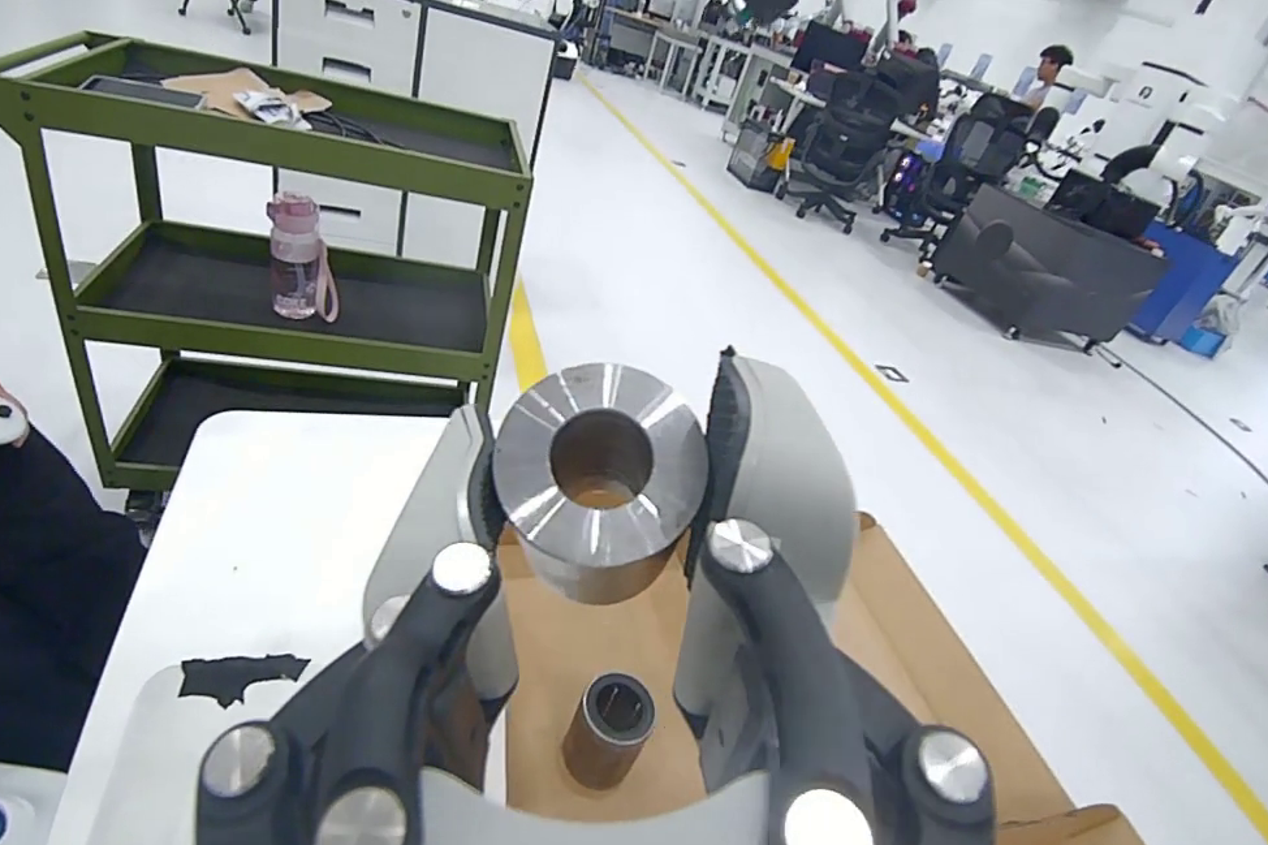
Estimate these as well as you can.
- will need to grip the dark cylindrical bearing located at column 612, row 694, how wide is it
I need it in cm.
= 4.7
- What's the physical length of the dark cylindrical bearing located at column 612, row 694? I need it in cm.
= 8.0
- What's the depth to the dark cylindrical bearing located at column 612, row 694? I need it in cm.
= 42.5
